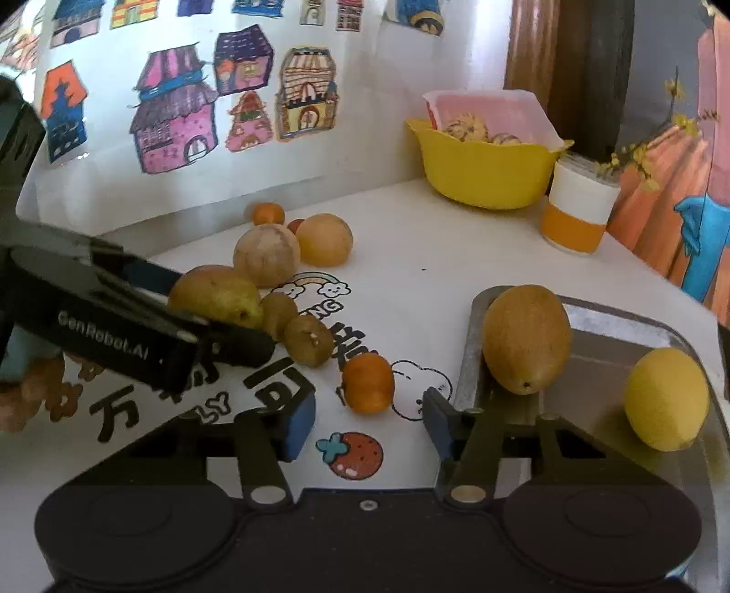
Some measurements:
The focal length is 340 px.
Prompt: Tell me if point (424, 144) is beyond 30 inches from the camera.
Response: no

Prompt: Tell me the distance between the camera and point (310, 206). Write numbers in words.
Response: fifteen inches

Prompt: Guess how far point (404, 123) is from the lens. Write numbers in words.
Response: seventeen inches

Prompt: What is the distance between the camera and point (243, 422)? Write numbers in words.
Response: three inches

Prompt: am i right that point (466, 318) is further from camera than point (320, 329)
Response: yes

Prompt: I'd like the distance from the camera to point (516, 69). Write numbers in words.
Response: fifteen inches

